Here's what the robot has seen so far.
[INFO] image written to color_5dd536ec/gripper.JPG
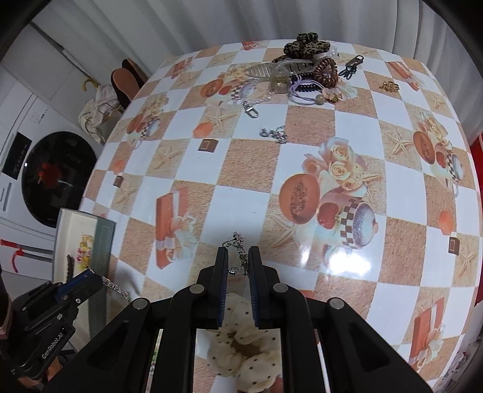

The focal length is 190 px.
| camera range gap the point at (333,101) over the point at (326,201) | 3 centimetres |
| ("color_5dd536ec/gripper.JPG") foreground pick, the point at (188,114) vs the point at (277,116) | The point at (277,116) |
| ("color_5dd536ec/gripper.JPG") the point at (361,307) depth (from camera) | 13 centimetres |
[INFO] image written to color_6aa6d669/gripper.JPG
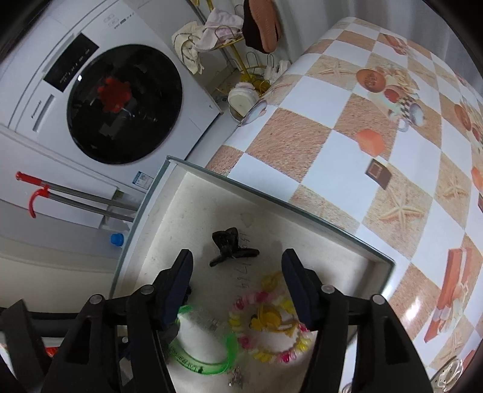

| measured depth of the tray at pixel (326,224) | 11 centimetres |
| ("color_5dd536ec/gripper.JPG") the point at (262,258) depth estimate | 18 centimetres |
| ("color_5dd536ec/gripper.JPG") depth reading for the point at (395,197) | 15 centimetres |
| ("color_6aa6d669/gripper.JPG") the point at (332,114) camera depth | 16 centimetres |
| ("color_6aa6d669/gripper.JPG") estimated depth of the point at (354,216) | 13 centimetres |
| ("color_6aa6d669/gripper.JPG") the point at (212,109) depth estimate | 89 centimetres |
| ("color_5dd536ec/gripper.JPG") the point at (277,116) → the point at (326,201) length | 13 centimetres |
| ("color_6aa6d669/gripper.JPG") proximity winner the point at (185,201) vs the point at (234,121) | The point at (185,201) |
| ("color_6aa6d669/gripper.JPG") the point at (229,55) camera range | 89 centimetres |
